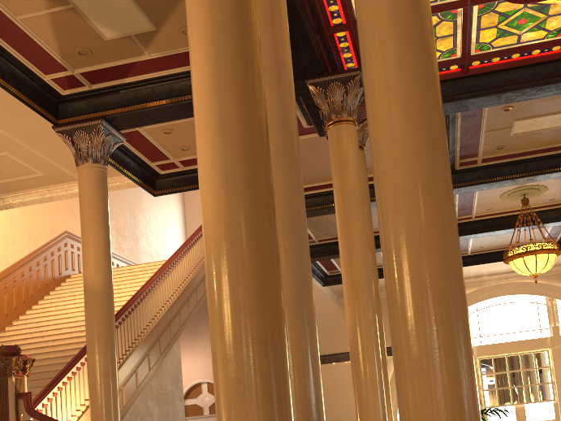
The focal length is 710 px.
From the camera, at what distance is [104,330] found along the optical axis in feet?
27.8

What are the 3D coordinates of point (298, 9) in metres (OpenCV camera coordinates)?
(0.16, -1.90, 7.23)

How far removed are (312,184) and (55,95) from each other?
5229mm

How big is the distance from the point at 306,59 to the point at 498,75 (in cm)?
280

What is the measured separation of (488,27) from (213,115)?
231 inches

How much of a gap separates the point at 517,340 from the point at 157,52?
18584mm

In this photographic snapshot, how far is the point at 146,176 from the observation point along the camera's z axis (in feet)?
38.1

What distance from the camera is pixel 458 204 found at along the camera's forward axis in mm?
15023

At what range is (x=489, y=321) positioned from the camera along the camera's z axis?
930 inches

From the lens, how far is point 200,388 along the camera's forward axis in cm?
1922

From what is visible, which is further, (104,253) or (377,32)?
(104,253)

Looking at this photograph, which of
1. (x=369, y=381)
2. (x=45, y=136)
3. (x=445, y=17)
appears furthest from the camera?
(x=45, y=136)

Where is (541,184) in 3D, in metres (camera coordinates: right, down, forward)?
(5.26, -0.53, 14.20)

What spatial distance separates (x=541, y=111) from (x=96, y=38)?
21.4 feet

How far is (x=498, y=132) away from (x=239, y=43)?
344 inches

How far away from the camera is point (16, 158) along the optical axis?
11.1 metres

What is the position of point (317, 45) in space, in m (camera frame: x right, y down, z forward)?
(0.38, -1.74, 7.99)

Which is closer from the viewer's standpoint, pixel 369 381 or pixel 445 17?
pixel 369 381

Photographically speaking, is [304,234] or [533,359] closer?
[304,234]

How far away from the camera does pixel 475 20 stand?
27.0 feet

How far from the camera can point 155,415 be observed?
497 inches

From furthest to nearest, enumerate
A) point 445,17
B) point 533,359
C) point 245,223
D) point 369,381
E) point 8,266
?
point 533,359 > point 8,266 > point 445,17 > point 369,381 > point 245,223

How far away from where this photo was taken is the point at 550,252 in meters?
13.8
